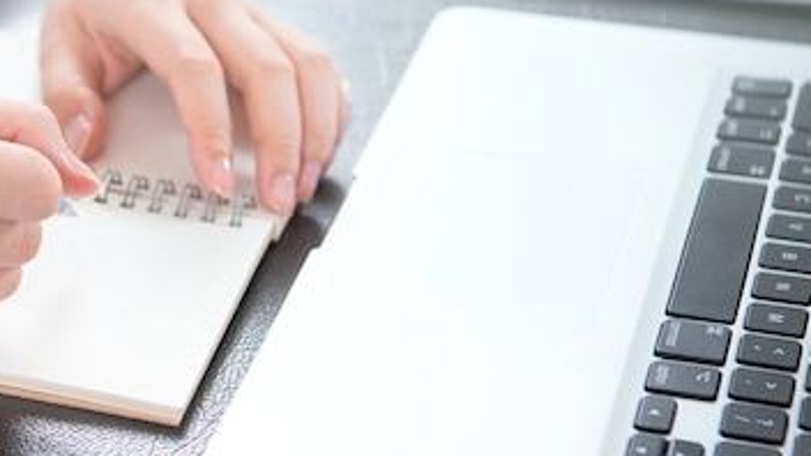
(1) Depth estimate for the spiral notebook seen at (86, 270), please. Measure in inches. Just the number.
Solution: 35.5
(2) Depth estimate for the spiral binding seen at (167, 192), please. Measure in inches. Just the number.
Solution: 37.2
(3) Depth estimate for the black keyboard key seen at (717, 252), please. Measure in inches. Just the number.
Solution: 34.7
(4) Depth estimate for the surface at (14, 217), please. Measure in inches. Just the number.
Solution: 33.6
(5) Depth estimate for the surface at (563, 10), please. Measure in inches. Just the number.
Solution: 41.3
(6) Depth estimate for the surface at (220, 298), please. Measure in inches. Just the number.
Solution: 35.0
